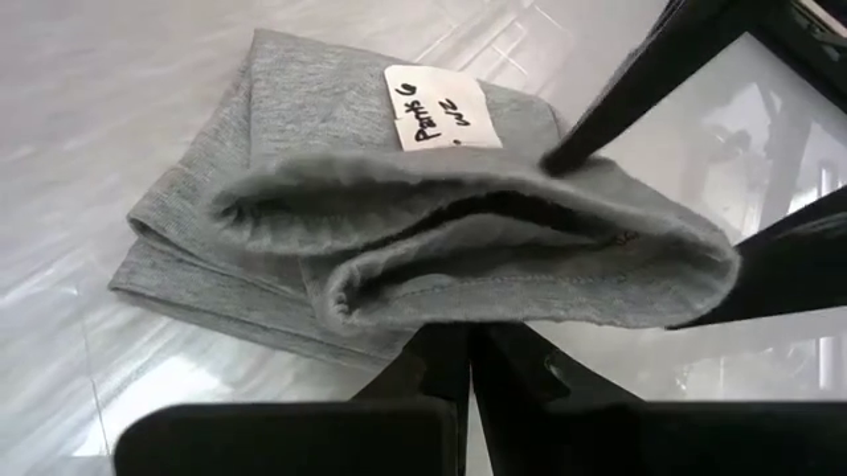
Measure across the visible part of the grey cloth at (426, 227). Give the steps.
True size ≈ 14.1 cm
Edge pixels: (180, 161), (714, 305)
Size in the image = √((714 - 180)² + (305 - 161)²) = 553 px
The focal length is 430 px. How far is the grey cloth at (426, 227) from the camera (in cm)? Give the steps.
Depth = focal length × true size / size in the image = 430 × 14.1 / 553 = 11.0 cm
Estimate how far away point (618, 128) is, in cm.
9.9
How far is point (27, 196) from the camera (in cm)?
11.3
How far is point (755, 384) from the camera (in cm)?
18.2
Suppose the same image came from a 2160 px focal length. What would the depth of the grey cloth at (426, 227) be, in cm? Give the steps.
Depth = focal length × true size / size in the image = 2160 × 14.1 / 553 = 55.1 cm
